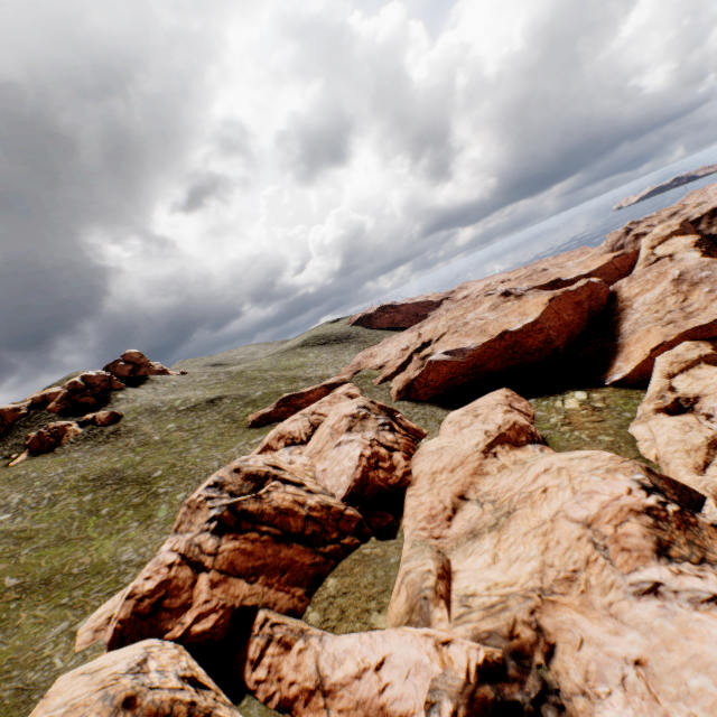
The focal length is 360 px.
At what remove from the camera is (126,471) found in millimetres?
44594

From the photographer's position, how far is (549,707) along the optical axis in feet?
48.9

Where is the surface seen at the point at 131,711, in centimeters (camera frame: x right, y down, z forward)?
(-933, 1454, 1475)

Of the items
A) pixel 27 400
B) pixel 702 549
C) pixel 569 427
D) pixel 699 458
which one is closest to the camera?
pixel 702 549

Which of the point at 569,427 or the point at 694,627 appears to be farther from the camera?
the point at 569,427

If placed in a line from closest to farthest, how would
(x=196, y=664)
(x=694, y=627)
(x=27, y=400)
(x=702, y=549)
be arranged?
(x=694, y=627) < (x=702, y=549) < (x=196, y=664) < (x=27, y=400)

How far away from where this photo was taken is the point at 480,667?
53.1 feet

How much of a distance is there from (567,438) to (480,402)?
9504mm

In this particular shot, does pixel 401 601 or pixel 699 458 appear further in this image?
pixel 699 458

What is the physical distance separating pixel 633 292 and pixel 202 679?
70296mm

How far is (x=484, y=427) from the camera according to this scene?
114 feet

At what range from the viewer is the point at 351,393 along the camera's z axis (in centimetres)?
5447

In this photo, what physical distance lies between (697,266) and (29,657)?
257 feet

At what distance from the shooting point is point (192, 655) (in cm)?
1989

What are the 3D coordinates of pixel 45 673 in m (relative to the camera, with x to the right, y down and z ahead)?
(-18.85, 18.98, 21.58)

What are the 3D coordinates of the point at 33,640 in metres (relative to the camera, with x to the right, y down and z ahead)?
(-21.63, 18.73, 23.83)

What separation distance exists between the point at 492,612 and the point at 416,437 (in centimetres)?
2084

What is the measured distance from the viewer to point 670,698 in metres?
13.7

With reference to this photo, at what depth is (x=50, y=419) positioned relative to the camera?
195 feet

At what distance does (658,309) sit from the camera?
48781mm

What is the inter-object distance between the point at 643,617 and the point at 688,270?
50716mm

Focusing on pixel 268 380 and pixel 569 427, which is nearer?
pixel 569 427

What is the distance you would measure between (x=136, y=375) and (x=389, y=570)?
70.7 m
